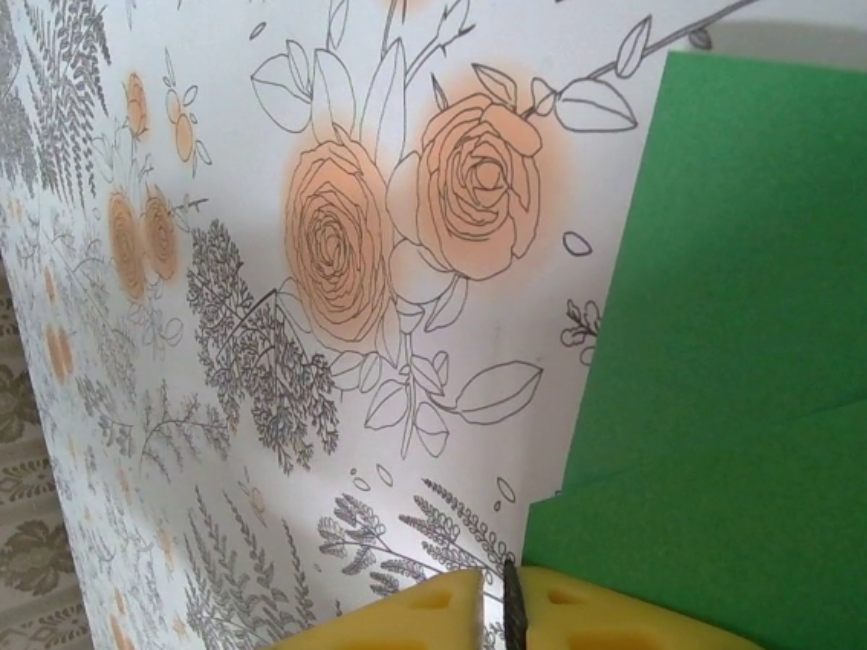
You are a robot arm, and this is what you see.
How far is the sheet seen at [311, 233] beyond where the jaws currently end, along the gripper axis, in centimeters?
5.3
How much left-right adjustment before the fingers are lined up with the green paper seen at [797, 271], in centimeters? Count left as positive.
-2.8
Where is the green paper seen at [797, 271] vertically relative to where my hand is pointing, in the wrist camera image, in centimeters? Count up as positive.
5.6
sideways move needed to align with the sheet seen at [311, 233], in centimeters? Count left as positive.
3.8
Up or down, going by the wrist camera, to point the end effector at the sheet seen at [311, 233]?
up
